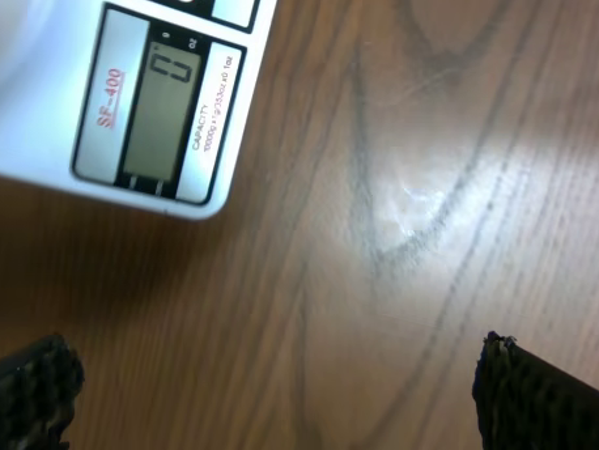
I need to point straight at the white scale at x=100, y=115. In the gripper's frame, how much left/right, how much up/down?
left by 7.0 cm / up by 3.5 cm
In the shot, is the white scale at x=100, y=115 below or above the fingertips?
above
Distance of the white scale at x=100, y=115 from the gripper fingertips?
12.3 cm
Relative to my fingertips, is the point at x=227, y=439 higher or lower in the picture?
lower
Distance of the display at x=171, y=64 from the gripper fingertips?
12.6 cm
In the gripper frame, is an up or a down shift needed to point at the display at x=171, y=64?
up
